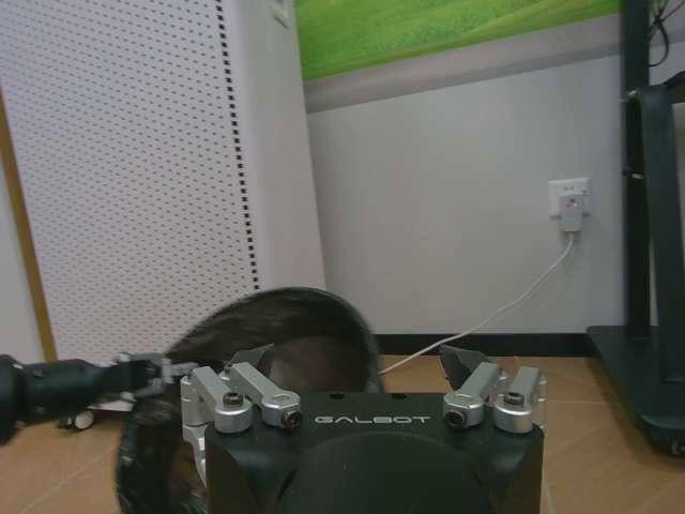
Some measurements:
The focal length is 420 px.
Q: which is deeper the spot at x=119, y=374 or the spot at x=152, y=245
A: The spot at x=152, y=245.
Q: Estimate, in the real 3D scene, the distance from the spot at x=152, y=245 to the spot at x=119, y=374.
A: Roughly 47.5 centimeters.
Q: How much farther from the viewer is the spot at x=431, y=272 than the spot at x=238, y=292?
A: Roughly 37.4 centimeters.
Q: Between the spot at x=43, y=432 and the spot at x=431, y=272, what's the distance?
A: Roughly 100.1 centimeters.
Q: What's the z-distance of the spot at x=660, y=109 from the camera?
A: Roughly 70.5 centimeters.
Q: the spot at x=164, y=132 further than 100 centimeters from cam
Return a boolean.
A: False
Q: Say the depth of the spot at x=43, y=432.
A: Roughly 94.0 centimeters.
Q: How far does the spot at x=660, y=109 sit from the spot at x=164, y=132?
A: Roughly 85.5 centimeters.
